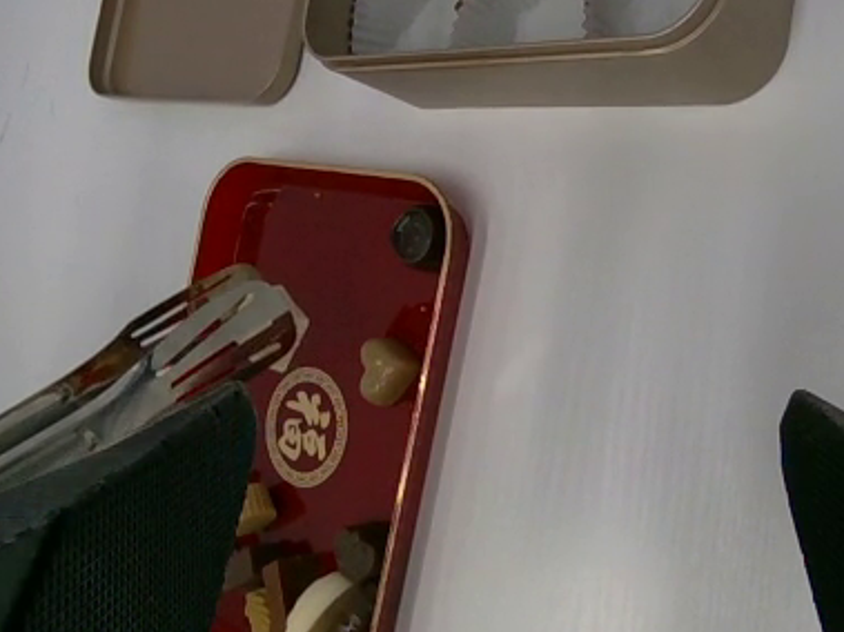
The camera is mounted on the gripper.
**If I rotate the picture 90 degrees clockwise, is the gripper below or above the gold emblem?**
Below.

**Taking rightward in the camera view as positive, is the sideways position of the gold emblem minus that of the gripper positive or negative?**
Negative.

